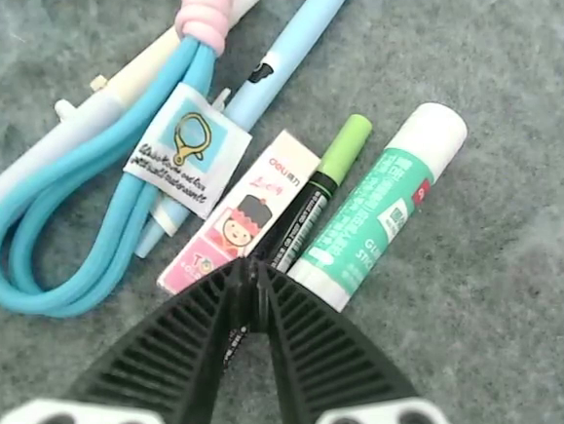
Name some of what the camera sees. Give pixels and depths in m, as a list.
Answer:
- green glue stick (377,209): 0.133 m
- green marker (319,190): 0.141 m
- small pink-and-white eraser (242,223): 0.127 m

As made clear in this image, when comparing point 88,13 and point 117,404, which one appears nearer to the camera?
point 117,404

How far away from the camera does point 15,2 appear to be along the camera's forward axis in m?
0.138

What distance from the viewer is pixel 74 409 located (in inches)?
2.92

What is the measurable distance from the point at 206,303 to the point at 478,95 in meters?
0.126

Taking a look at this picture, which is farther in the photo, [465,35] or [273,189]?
[465,35]

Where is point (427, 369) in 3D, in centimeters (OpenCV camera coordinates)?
(4.7, 5.1, 14.7)

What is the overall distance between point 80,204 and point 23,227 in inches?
0.65

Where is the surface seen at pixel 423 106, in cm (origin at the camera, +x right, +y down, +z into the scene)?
(4.7, -3.5, 14.9)

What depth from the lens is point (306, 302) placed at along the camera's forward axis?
10.6 cm

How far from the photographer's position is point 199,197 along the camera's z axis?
129 mm

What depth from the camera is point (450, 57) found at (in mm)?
165

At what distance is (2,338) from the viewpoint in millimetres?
126

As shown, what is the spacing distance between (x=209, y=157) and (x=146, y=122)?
0.020 metres

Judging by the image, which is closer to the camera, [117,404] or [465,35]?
[117,404]

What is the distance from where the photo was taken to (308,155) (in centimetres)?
13.3

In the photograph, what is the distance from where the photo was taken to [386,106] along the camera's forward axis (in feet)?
0.518

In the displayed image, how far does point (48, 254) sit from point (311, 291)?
0.080 m
